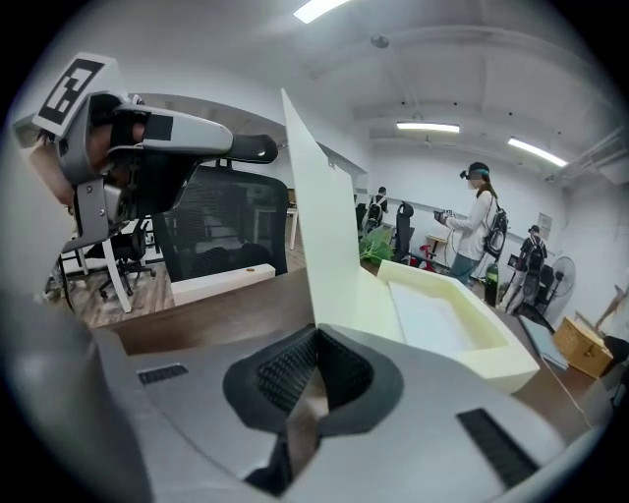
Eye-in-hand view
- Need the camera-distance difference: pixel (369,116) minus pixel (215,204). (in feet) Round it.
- 7 ft
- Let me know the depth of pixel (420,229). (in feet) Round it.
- 11 ft
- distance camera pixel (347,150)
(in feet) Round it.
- 10 ft
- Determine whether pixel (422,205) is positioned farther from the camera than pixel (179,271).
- yes
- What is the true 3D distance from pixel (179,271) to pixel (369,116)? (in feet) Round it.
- 14 ft
